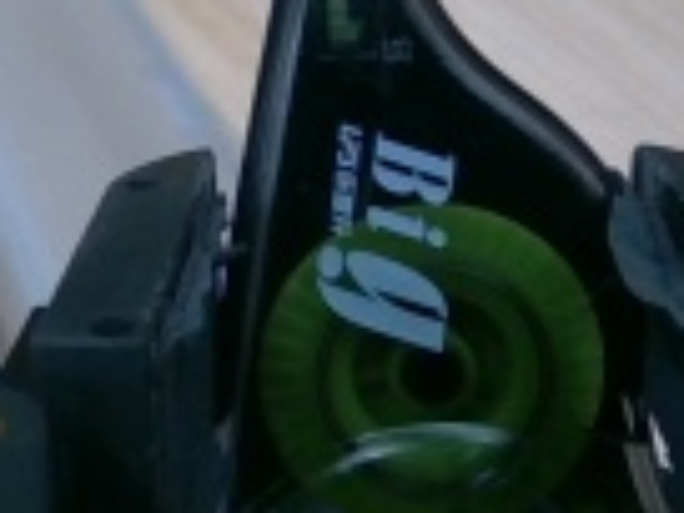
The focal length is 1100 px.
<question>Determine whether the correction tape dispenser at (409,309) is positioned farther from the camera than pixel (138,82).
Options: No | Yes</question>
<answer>No</answer>
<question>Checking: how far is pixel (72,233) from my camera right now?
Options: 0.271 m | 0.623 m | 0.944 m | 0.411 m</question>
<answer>0.271 m</answer>
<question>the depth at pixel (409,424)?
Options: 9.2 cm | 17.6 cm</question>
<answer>9.2 cm</answer>
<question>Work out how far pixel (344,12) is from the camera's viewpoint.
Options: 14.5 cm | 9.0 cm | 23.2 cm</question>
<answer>9.0 cm</answer>
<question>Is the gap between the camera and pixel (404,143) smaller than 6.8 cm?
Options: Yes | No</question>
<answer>No</answer>
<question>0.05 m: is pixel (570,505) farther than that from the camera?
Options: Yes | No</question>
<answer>Yes</answer>
